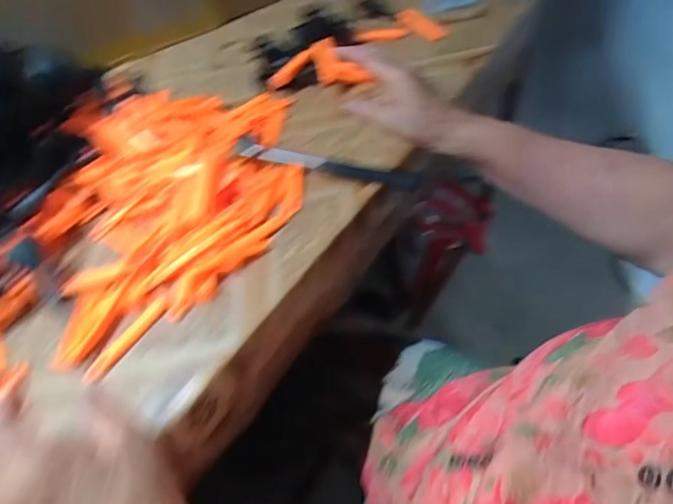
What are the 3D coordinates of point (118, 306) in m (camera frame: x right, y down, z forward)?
(-0.190, 0.047, 0.380)

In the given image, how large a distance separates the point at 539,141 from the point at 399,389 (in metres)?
0.288

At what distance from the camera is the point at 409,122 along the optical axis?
0.392 meters

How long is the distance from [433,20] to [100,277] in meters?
0.626

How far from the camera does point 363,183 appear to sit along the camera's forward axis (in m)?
0.452

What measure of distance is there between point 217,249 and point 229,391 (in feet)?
0.408

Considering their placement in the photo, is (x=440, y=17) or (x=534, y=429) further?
(x=440, y=17)

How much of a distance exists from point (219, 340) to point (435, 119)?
0.270 m

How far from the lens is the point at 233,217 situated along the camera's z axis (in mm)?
424

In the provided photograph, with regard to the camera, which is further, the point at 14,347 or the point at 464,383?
the point at 464,383

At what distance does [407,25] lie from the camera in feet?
2.178

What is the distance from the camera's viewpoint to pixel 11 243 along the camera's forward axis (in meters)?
0.408

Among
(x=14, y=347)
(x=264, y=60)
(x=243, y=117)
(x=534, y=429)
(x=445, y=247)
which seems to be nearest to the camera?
(x=534, y=429)

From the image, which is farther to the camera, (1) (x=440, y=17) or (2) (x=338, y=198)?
(1) (x=440, y=17)

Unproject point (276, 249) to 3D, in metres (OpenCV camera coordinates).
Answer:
(-0.056, -0.003, 0.406)

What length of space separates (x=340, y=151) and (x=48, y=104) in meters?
0.335

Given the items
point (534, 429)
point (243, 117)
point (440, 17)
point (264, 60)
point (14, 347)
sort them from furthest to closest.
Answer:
point (440, 17)
point (264, 60)
point (243, 117)
point (14, 347)
point (534, 429)

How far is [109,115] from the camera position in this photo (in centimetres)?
50.7

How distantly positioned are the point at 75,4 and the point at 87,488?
73.7 centimetres

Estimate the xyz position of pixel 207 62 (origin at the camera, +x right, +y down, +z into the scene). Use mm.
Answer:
(-204, -301, 664)

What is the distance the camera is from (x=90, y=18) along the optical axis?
0.689 m

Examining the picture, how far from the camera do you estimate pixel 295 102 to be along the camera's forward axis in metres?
0.554

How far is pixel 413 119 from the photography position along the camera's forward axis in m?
0.390
